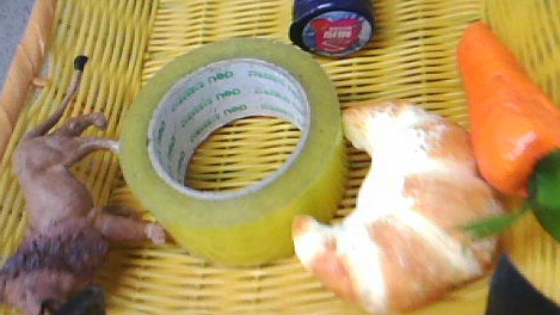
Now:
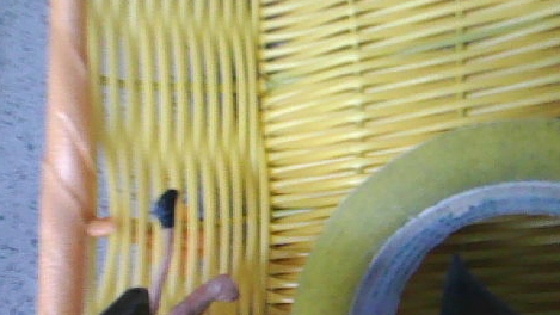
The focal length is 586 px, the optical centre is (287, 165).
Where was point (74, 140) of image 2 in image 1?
[38, 38]
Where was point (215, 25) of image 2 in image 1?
[127, 19]
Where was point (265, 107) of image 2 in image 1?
[146, 67]
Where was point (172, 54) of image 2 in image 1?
[100, 22]
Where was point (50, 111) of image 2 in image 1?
[29, 25]
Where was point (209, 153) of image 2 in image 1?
[108, 73]
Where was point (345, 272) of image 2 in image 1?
[160, 90]
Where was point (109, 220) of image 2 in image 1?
[45, 80]
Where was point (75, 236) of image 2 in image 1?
[26, 79]
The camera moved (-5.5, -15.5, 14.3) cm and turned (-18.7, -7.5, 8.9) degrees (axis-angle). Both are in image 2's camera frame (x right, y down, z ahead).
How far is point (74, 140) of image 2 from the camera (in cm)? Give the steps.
Match in image 1: (38, 38)
Lens distortion: small
With the camera's turn undone = (38, 38) rotated by (18.7, 7.5, -8.9) degrees = (67, -133)
Disparity in y = -133 − 140 = -273 px
Pixels from centre = -133 − 165 = -298 px
Depth = (focal length × move down − pixels from centre × move ahead) / disparity = (586 × (-15.5) − (-298) × 14.3) / (-273) = (-9083 − (-4261.4)) / (-273) = -4821.6 / (-273) = 17.7 cm
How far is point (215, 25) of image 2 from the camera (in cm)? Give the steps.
Match in image 1: (127, 19)
Lens distortion: small
With the camera's turn undone = (127, 19) rotated by (18.7, 7.5, -8.9) degrees = (152, -176)
Disparity in y = -176 − 25 = -201 px
Pixels from centre = -176 − 165 = -341 px
Depth = (focal length × move down − pixels from centre × move ahead) / disparity = (586 × (-15.5) − (-341) × 14.3) / (-201) = (-9083 − (-4876.3)) / (-201) = -4206.7 / (-201) = 20.9 cm
